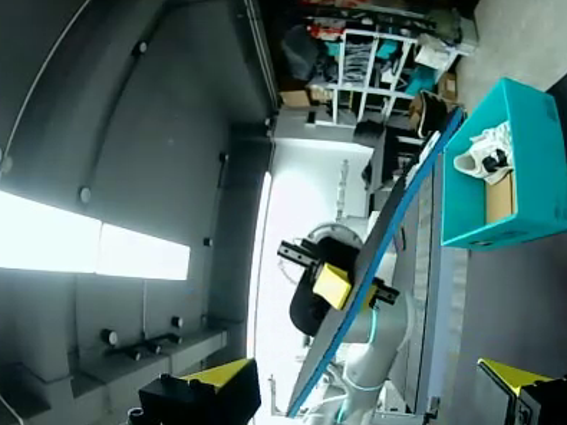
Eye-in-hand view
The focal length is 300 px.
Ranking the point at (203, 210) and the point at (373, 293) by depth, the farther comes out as the point at (203, 210).
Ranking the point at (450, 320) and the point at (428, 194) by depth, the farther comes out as the point at (428, 194).
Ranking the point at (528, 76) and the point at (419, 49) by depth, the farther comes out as the point at (419, 49).
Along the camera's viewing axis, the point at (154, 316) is 3.47 m out.
